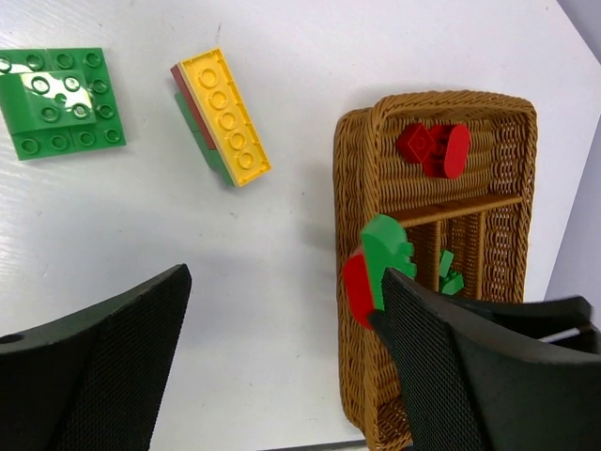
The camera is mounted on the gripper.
Operator: Quick one: lateral offset from the jaws to the flat green lego at 61,101?
A: 13.6 centimetres right
B: 13.6 centimetres left
Robot: B
Operator: From the fingertips, how far forward (along the gripper axis) is the flat green lego at 61,101?
A: 11.1 centimetres
B: 16.0 centimetres
Robot: A
Operator: What forward distance along the gripper's axis separates the fingertips from the yellow lego at 223,115?
A: 7.9 centimetres
B: 15.4 centimetres
Robot: B
Operator: which way to nudge the arm for the yellow lego at 223,115, left or right
A: left
B: right
Robot: A
